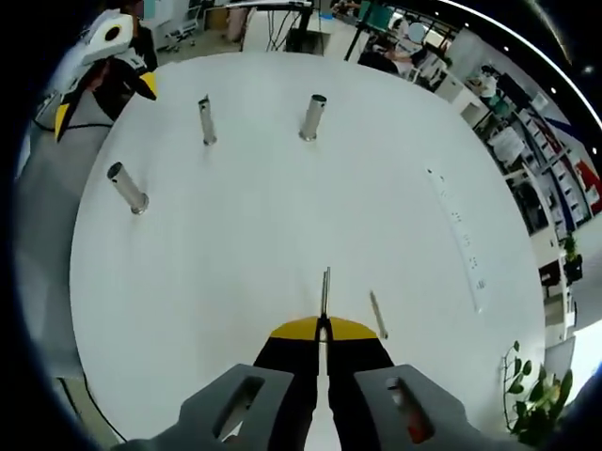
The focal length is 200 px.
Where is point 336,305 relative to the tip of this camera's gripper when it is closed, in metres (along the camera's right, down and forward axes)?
(0.018, 0.010, 0.053)

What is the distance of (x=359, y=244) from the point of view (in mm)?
210

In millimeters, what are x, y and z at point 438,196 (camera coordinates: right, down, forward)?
(211, -56, 286)

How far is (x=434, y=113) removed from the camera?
18.50 inches

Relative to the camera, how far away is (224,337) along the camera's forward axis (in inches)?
5.57

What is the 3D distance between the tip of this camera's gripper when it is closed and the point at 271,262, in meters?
0.076

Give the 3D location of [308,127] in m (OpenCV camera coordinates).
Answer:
(-0.006, -0.135, 0.237)

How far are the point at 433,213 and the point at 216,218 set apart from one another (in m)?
0.291

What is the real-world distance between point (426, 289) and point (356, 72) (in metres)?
0.573

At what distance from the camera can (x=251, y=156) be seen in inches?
8.73

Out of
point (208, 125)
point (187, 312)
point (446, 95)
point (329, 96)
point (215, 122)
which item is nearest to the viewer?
point (187, 312)

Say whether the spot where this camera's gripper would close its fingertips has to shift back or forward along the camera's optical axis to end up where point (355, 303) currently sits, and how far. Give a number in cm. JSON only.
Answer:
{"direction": "forward", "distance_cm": 5.8}

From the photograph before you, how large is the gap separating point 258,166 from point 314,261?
0.413 feet

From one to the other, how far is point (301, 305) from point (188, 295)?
0.105 meters

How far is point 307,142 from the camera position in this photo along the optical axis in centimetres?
25.2

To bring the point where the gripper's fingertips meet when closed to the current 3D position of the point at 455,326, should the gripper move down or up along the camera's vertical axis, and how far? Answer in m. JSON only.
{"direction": "down", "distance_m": 0.071}

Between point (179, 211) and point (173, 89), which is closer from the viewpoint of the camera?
point (179, 211)

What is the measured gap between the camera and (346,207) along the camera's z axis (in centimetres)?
22.5

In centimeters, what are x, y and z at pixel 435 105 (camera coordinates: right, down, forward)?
(45.2, -45.9, 52.5)

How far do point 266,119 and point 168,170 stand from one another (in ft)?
0.507

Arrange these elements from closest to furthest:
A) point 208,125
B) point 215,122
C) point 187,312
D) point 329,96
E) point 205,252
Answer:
1. point 187,312
2. point 205,252
3. point 208,125
4. point 215,122
5. point 329,96

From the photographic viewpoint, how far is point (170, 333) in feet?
0.418

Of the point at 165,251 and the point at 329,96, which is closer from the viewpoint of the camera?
the point at 165,251

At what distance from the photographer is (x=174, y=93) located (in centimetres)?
24.5

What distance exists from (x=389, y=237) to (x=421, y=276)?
2.58 inches

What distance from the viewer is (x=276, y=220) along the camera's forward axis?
7.77 inches

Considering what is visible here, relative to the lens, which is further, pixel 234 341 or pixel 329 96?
pixel 329 96
